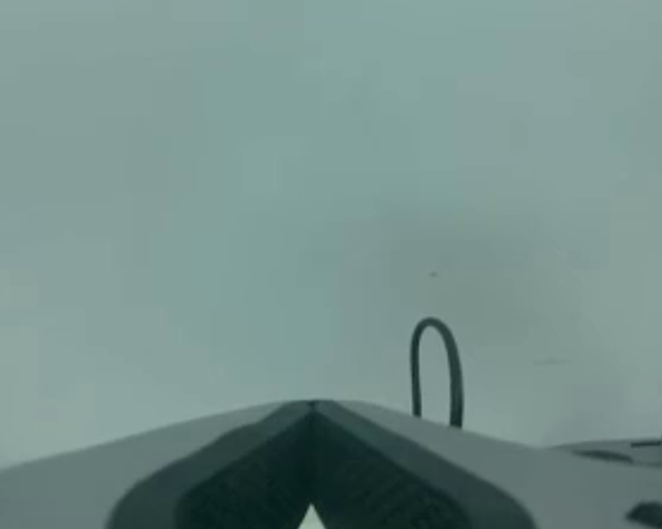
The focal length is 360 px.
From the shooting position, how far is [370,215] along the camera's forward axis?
29.0 cm

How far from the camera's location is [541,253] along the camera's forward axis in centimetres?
33.5

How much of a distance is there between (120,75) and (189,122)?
0.072 metres

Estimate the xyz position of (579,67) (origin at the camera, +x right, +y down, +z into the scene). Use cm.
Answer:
(28.4, -21.3, 32.6)

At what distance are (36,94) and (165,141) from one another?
0.122 meters

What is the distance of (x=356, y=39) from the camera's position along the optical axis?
27.1 centimetres

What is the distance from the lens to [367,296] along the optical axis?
298 millimetres

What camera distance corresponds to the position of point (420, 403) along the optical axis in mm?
321

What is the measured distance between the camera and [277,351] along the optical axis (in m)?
0.286

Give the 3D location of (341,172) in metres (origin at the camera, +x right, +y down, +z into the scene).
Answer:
(0.009, -0.074, 0.281)

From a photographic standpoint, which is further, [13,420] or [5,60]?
[13,420]

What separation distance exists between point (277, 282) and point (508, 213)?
222mm

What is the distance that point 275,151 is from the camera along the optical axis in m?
0.268

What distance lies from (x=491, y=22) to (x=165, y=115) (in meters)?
0.321

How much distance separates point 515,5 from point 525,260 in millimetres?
267

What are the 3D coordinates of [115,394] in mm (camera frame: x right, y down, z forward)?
(-174, 110, 260)

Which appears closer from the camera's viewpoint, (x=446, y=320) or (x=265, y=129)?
(x=265, y=129)

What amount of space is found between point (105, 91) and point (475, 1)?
0.352 m

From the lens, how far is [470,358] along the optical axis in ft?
1.076

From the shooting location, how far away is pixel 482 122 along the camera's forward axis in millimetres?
305
